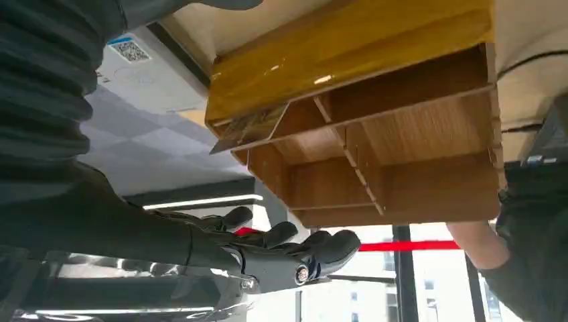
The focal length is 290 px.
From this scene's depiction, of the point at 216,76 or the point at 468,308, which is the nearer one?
the point at 216,76

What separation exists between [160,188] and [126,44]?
13.220 ft

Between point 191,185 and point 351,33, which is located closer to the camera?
point 351,33

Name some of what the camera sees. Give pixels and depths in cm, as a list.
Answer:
- yellow wall (348, 49): 18.0 cm
- thin card (246, 128): 20.4 cm

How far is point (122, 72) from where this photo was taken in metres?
0.24

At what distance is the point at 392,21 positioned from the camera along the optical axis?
16.9 centimetres

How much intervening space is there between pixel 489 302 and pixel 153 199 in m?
4.10

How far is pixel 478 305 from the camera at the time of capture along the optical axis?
2.79 meters

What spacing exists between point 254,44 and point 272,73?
41 mm

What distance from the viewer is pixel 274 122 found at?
188 millimetres

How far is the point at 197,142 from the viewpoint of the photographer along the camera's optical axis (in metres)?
2.43

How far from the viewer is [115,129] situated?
223.1 centimetres

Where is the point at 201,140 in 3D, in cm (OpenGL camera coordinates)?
(-68.6, 18.6, -239.3)

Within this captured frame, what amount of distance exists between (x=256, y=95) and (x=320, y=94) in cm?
4.9

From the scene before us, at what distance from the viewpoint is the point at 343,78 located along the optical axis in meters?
0.18

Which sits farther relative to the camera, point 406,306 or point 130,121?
point 406,306

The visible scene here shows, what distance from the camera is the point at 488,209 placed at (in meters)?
0.24

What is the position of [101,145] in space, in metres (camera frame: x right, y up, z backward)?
(-1.612, 0.151, -2.535)
